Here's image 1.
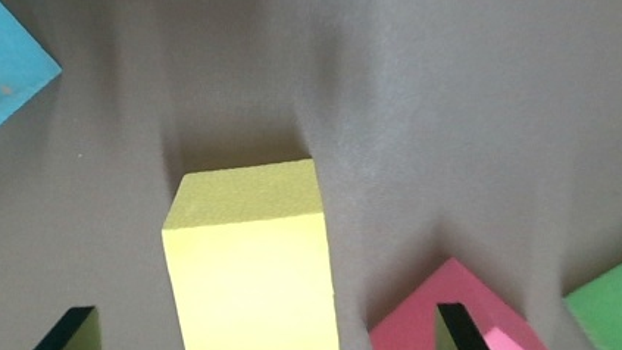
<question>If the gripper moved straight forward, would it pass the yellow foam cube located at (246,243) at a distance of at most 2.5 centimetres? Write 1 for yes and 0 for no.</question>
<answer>1</answer>
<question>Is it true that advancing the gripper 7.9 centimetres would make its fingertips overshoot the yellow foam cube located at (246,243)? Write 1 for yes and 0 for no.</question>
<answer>1</answer>
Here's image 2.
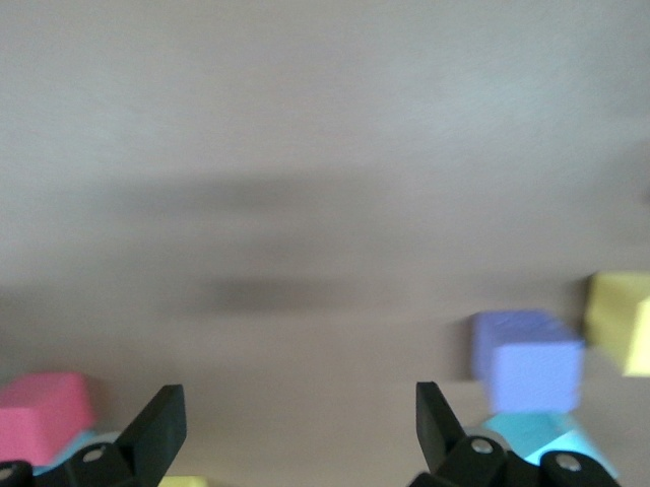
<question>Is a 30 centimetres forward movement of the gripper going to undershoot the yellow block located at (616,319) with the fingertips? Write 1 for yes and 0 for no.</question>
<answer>0</answer>
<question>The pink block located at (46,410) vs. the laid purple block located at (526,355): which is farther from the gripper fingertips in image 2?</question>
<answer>The pink block.</answer>
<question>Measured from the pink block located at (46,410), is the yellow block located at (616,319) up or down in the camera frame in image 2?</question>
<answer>Up.</answer>
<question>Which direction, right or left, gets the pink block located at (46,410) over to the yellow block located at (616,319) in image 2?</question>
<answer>Right.</answer>
